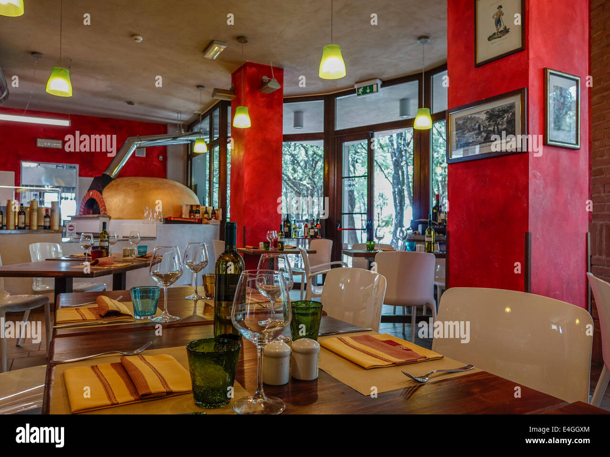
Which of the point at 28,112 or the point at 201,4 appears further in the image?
the point at 28,112

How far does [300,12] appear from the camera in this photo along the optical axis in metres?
4.32

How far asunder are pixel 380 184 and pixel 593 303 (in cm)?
365

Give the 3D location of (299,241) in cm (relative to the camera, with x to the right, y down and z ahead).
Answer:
(-9, 21, 686)

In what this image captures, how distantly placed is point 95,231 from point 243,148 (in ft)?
9.63

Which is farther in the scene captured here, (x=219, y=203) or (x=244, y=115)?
(x=219, y=203)

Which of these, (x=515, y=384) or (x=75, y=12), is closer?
(x=515, y=384)

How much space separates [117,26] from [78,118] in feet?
14.6

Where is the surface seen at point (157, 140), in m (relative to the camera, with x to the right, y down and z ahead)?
(-2.95, -1.76, 8.30)

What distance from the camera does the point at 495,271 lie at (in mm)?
2670

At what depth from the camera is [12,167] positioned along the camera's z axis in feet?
26.0

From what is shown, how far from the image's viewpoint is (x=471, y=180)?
2.87 meters

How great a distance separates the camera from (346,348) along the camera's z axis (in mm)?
1007

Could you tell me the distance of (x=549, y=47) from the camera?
2.57 m

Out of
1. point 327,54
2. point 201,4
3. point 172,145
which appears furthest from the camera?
point 172,145

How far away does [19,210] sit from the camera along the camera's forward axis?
171 inches

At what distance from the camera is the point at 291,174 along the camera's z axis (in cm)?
763

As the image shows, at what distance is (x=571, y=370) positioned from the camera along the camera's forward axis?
39.0 inches

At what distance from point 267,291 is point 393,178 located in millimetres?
5722

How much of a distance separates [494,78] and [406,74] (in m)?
3.45

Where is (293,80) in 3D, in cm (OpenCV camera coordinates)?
(-18, -223, 626)

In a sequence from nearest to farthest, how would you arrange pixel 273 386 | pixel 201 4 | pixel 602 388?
1. pixel 273 386
2. pixel 602 388
3. pixel 201 4

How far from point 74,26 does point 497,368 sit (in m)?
5.42
